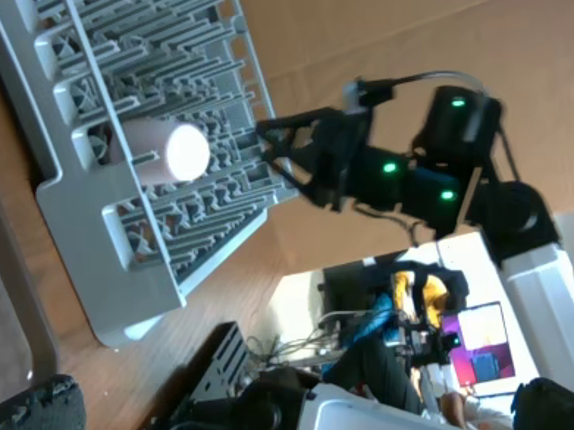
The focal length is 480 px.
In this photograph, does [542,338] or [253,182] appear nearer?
[542,338]

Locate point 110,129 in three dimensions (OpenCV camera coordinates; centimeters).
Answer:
(-15.4, -7.4, 42.4)

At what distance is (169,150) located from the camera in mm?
488

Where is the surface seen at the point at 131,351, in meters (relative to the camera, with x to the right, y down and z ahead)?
(-0.166, 0.146, 0.506)

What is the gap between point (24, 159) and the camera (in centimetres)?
43.5

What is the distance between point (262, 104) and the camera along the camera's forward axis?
0.87 m

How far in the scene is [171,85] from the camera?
52.8cm

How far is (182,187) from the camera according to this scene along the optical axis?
652 millimetres

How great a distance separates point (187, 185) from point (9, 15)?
0.30 m

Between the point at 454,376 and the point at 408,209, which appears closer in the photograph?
the point at 408,209

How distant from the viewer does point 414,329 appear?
245.7cm

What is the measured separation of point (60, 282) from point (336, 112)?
29.8 cm

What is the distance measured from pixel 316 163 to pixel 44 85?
0.24 m

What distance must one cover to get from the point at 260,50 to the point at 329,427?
27.72 inches

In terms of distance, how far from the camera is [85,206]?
43.1 cm

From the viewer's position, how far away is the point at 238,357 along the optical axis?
2.295 ft

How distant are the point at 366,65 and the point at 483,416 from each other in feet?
5.51

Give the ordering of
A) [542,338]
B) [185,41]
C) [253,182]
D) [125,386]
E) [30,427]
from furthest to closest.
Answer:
[253,182] > [185,41] > [125,386] > [542,338] > [30,427]

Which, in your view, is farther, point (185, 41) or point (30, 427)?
point (185, 41)

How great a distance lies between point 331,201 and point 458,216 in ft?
0.40

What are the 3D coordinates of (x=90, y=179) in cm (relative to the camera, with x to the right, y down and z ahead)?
(-17.3, -3.1, 42.4)

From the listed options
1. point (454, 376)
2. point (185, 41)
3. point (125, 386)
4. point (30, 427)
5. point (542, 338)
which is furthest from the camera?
point (454, 376)

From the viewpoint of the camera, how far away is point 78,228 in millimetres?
437
